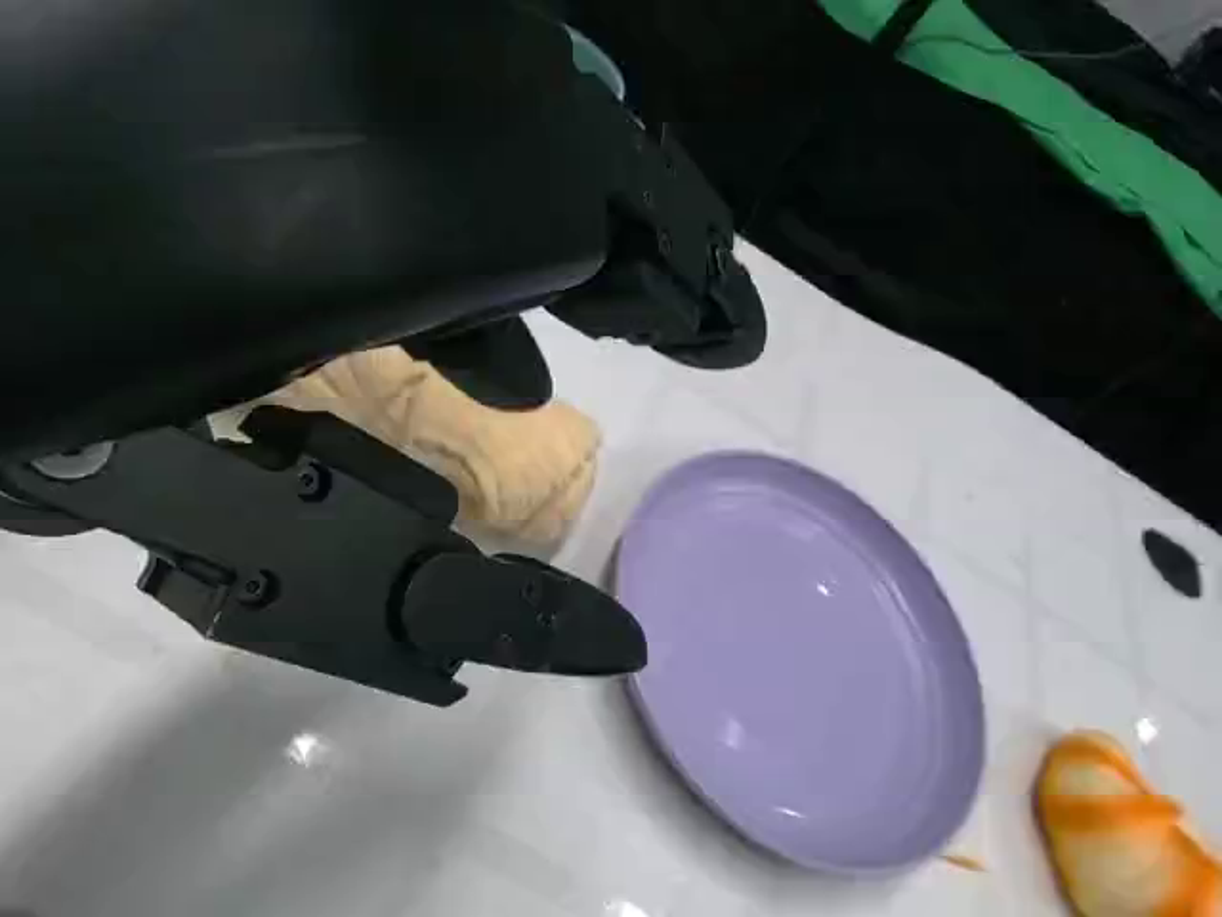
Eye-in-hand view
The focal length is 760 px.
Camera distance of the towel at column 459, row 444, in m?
Looks like 0.287 metres.

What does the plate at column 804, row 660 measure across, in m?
About 0.191 metres, judging by the image.

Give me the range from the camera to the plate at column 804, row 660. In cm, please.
Estimated at 34.9 centimetres.

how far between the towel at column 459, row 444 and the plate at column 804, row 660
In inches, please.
approx 7.4 inches

